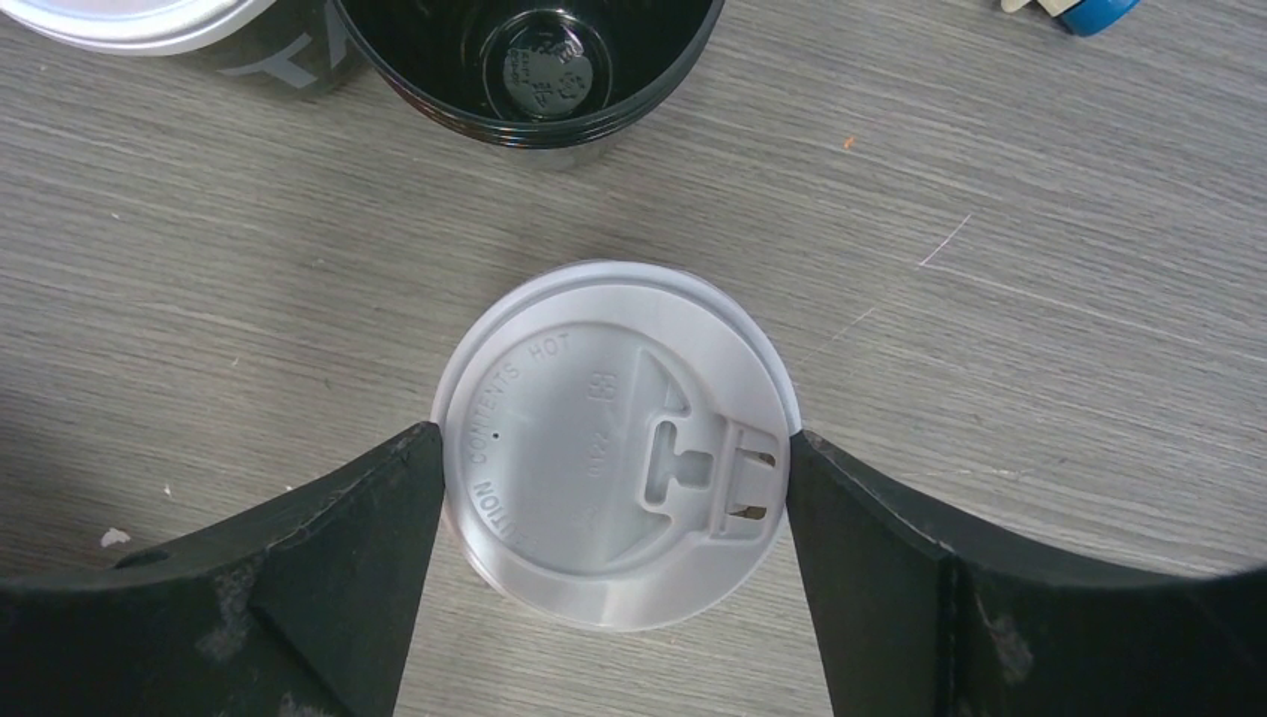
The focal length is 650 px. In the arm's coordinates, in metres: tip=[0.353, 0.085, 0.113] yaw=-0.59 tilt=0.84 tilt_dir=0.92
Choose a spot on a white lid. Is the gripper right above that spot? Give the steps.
White lid: pixel (617, 414)
Spot straight below the gripper: (612, 444)
Gap right in the picture ≈ 0.001 m
Gap up in the picture ≈ 0.007 m
Picture right, in the arm's axes = (cos(yaw), sin(yaw)) = (cos(-0.59), sin(-0.59)) = (0.831, -0.556)
Picture up, in the arm's axes = (-sin(yaw), cos(yaw)) = (0.556, 0.831)
Move = gap right × picture right + gap up × picture up = 0.001 × (0.831, -0.556) + 0.007 × (0.556, 0.831) = (0.005, 0.005) m
Goal = tip + move = (0.353, 0.085) + (0.005, 0.005) = (0.358, 0.090) m
Length of the move = √(0.005² + 0.005²) = 0.007 m
Lined up (within 0.02 m)? 0.007 < 0.02, so yes
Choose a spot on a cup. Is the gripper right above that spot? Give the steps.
Cup: pixel (271, 44)
Spot straight below the gripper: (612, 444)
Gap right in the picture ≈ -0.090 m
Gap up in the picture ≈ 0.104 m
Picture right, in the arm's axes = (cos(yaw), sin(yaw)) = (cos(-0.59), sin(-0.59)) = (0.831, -0.556)
Picture up, in the arm's axes = (-sin(yaw), cos(yaw)) = (0.556, 0.831)
Move = gap right × picture right + gap up × picture up = -0.090 × (0.831, -0.556) + 0.104 × (0.556, 0.831) = (-0.017, 0.136) m
Goal = tip + move = (0.353, 0.085) + (-0.017, 0.136) = (0.336, 0.221) m
Length of the move = √((-0.017)² + 0.136²) = 0.137 m
Lined up (within 0.02 m)? 0.137 ≥ 0.02, so no
